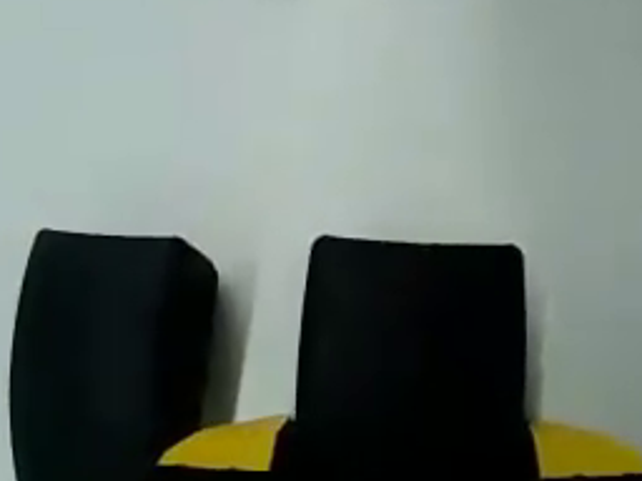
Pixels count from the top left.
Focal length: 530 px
The picture puts point (x=119, y=108) at a depth of 0.184 metres.
Going straight from point (x=41, y=442) to point (x=324, y=331) covers 0.077 metres.
The estimated depth of point (x=267, y=206) from the camera is 0.159 metres.
